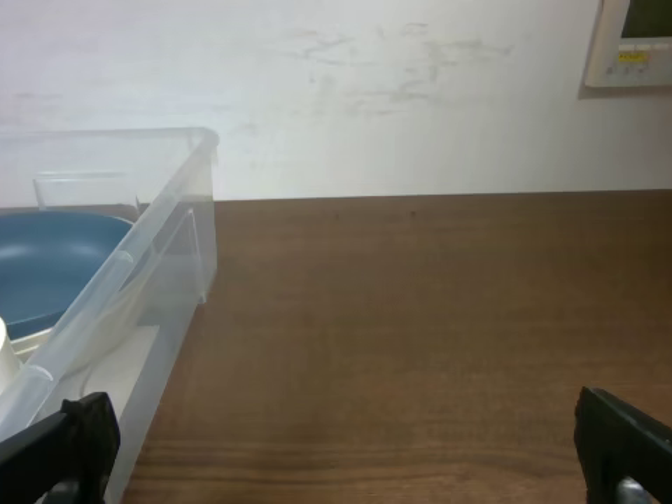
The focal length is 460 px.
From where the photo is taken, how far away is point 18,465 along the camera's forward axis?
6.8cm

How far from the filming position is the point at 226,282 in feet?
1.449

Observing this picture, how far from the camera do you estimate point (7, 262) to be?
1.329 ft

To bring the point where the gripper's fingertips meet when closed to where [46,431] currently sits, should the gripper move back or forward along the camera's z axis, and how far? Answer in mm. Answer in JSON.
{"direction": "back", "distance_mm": 20}

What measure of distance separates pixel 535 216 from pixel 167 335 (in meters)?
0.442

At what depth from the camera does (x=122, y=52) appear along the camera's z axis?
0.526 m

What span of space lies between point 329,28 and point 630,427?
529 millimetres

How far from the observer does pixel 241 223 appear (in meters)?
0.553

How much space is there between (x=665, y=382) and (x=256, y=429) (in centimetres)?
28.5

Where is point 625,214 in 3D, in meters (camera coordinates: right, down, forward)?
(0.353, -0.045, 0.552)

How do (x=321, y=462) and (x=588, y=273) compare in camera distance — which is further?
(x=588, y=273)

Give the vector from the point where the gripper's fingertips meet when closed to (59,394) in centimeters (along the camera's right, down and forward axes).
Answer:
(-10.2, 1.8, 7.2)

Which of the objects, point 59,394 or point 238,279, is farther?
point 238,279

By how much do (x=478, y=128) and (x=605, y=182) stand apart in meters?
0.200

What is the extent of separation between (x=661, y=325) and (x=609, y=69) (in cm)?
31.6

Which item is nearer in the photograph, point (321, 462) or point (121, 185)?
point (321, 462)

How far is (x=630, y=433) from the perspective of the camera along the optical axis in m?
0.073

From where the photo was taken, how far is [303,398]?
1.026 ft

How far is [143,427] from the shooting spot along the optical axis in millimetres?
284

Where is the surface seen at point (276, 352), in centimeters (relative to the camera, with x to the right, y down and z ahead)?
(-4.6, 7.8, 35.4)

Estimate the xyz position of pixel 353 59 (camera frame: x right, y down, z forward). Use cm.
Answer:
(2.0, -22.7, 53.2)

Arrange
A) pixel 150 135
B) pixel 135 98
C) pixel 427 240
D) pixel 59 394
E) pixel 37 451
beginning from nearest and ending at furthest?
pixel 37 451 → pixel 59 394 → pixel 150 135 → pixel 427 240 → pixel 135 98

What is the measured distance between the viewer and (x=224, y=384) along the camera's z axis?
326 mm

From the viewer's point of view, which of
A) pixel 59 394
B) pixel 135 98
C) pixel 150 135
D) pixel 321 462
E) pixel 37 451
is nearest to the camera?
pixel 37 451

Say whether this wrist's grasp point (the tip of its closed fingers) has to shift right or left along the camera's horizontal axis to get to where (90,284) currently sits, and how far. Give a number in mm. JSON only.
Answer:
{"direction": "left", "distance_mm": 109}

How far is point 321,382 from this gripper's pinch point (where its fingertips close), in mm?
238

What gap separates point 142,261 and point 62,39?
16.98 inches
